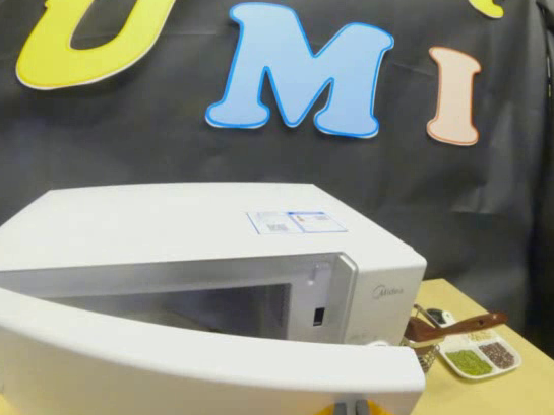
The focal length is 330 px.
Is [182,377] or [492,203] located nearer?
[182,377]

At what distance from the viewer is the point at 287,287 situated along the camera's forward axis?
0.29 meters

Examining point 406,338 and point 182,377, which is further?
point 406,338

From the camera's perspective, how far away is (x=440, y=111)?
0.68 m

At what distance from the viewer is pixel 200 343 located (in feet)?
0.45

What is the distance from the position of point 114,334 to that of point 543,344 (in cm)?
112.8

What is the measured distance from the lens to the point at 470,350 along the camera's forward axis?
461mm

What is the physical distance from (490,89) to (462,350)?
770mm

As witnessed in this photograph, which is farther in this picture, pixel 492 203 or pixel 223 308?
pixel 492 203

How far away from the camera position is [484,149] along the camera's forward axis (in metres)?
0.73

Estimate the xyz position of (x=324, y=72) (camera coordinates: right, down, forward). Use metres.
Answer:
(0.079, -0.311, 0.599)

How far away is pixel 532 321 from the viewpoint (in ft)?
2.42

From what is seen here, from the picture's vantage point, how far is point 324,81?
60.4 centimetres

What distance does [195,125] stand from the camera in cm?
55.7

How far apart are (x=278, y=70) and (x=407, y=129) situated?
12.61 inches

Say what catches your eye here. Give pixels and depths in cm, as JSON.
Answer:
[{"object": "microwave door", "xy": [173, 375], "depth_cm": 12.0}]

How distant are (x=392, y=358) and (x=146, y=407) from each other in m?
0.13

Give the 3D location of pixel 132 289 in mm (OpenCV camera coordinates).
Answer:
(-115, 66, 228)
